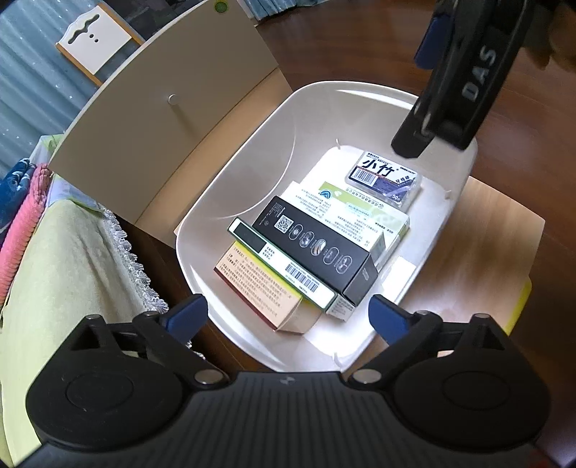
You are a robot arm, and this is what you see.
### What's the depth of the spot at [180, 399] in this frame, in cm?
4.9 cm

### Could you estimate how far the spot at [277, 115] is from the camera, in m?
0.304 m

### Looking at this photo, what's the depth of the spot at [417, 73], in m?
0.719 m

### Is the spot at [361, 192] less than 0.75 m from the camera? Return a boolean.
true

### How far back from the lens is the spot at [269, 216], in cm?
28.1 cm

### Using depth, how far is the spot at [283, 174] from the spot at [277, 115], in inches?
3.2 in

